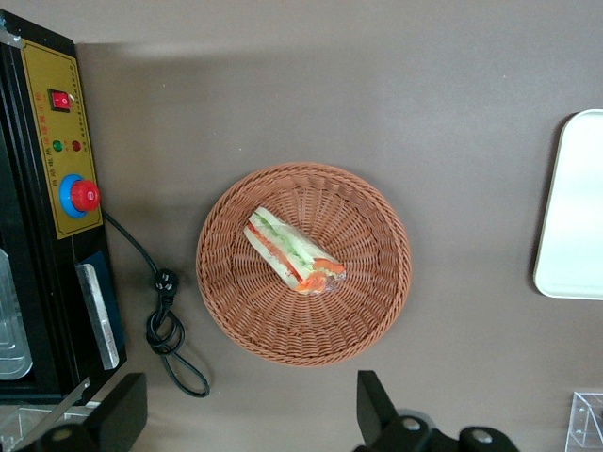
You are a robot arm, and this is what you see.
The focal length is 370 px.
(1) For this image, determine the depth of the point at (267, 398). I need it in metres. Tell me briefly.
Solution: I'd estimate 0.606 meters.
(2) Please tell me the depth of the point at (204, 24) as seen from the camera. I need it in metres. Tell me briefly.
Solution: That's 0.487 meters.
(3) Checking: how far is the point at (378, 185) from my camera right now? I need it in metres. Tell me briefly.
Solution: The camera is 0.520 meters from the point at (378, 185).
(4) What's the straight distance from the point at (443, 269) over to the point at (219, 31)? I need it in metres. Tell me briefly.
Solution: roughly 0.461 meters
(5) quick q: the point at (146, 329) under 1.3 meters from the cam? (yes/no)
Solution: Yes.
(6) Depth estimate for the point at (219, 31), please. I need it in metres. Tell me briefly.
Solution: Approximately 0.488 meters.
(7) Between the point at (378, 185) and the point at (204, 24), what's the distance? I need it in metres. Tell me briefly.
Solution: 0.320 meters or so.
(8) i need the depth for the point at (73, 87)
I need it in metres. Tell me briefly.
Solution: 0.477 meters.
